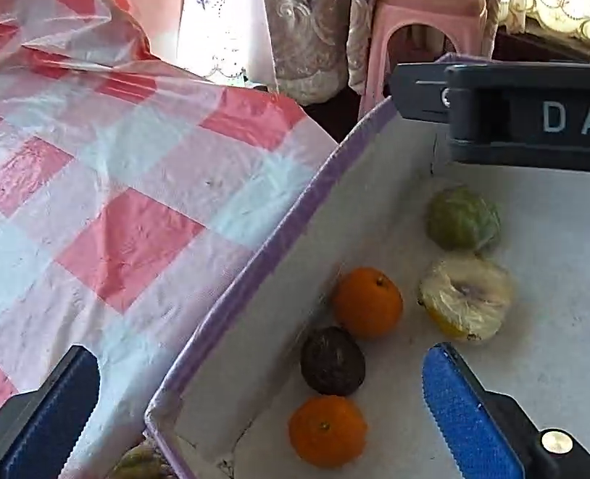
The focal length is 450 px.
How far does the spot at x=24, y=467 lie from the point of view of this shot? Give it in inches. 2.6 in
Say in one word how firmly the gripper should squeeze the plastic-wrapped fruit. Gently
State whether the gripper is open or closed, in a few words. The gripper is open
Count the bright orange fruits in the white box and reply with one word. Two
